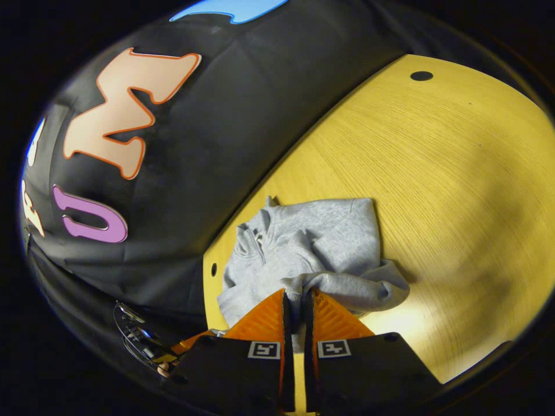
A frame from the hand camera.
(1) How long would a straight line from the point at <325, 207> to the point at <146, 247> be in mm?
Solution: Roughly 645 mm
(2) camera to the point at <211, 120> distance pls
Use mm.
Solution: Roughly 346 mm
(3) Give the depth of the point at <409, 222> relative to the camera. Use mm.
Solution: Roughly 189 mm
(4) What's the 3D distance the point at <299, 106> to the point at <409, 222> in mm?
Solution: Roughly 351 mm
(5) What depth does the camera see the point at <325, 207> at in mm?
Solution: Roughly 279 mm
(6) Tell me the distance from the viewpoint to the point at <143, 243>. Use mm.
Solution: Roughly 535 mm
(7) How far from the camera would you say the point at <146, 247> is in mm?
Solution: Roughly 551 mm
